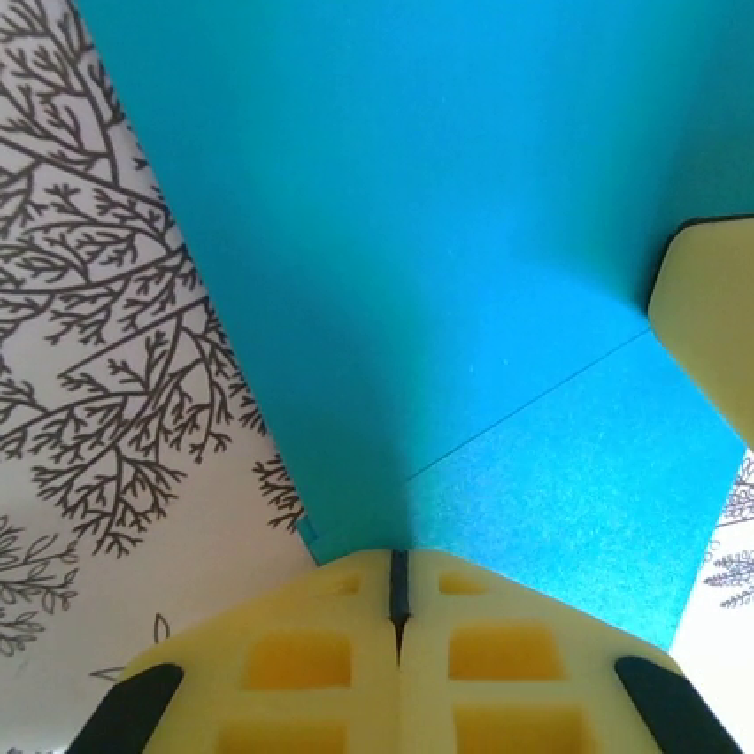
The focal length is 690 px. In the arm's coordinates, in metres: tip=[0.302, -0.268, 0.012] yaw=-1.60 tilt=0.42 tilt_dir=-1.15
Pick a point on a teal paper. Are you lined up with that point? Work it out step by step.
Teal paper: at (436, 126)
Going straight down, the gripper lands at: (396, 579)
Gap right in the image ≈ 0.005 m
Gap up in the image ≈ 0.060 m
Image right, in the arm's axes = (cos(yaw), sin(yaw)) = (cos(-1.60), sin(-1.60)) = (-0.029, -1.000)
Image up, in the arm's axes = (-sin(yaw), cos(yaw)) = (1.000, -0.029)
Move = gap right × image right + gap up × image up = 0.005 × (-0.029, -1.000) + 0.060 × (1.000, -0.029) = (0.060, -0.007) m
Target = tip + move = (0.302, -0.268) + (0.060, -0.007) = (0.362, -0.275) m
Distance to move = √(0.060² + (-0.007)²) = 0.060 m
Lined up (within 0.02 m)? 0.060 ≥ 0.02, so no
